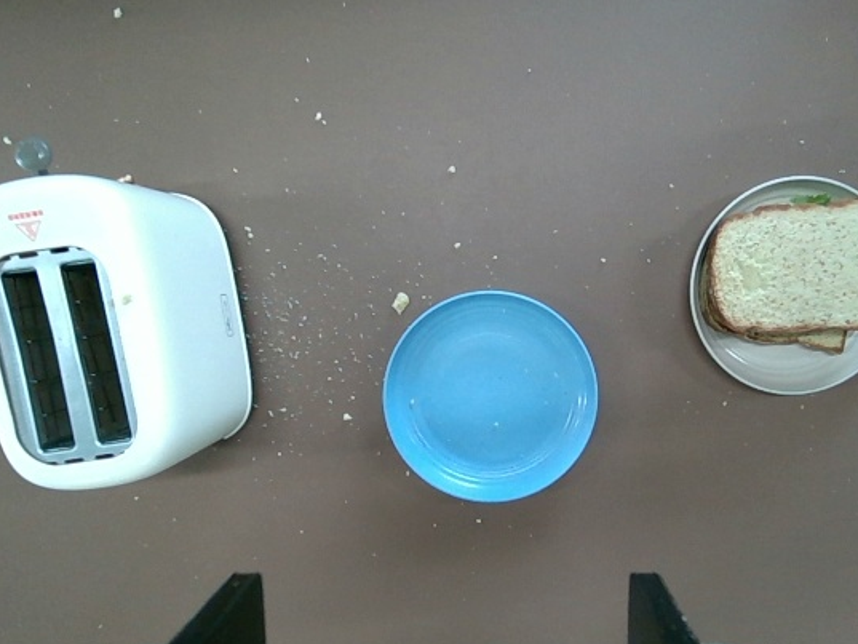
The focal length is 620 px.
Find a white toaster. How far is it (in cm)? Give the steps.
Pixel: (111, 352)
Edge pixels: (81, 177), (132, 479)
Apparent size = sqrt((132 - 81)^2 + (479 - 177)^2) = 306 px
True size ≈ 21.2 cm
Depth = focal length * true size / apparent size = 620 * 21.2 / 306 = 43.0 cm
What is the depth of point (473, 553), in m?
0.613
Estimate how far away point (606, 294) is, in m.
0.583
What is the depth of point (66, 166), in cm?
56.9
